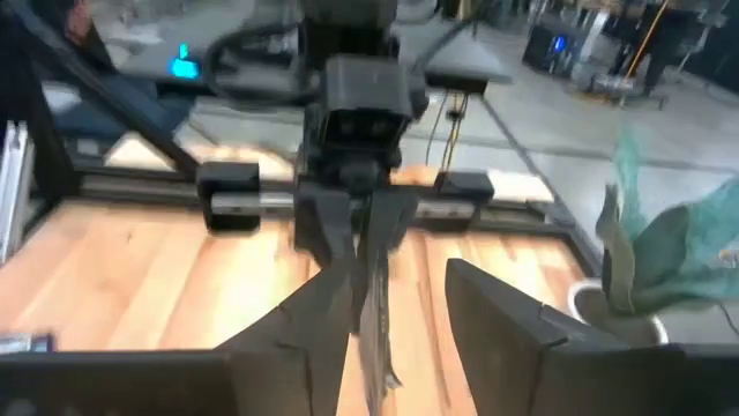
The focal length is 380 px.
Prompt: How far is the surface at <99, 102> from where the picture was taken? Answer in a sentence.
Response: In this image, the depth of the surface at <99, 102> is roughly 41.4cm.

Prompt: How far into the scene is the surface at <698, 119>, counting from the camera? Answer in a sentence.
Response: From the viewpoint of this photo, the surface at <698, 119> is 394.7cm away.

Prompt: How far does the surface at <94, 265> lie from the point of view of this shot? Answer in a sentence.
Response: The surface at <94, 265> sits 42.4cm from the camera.

Prompt: Need to know if the surface at <131, 310> is further from the camera than the surface at <700, 67>. (yes/no)
Response: no

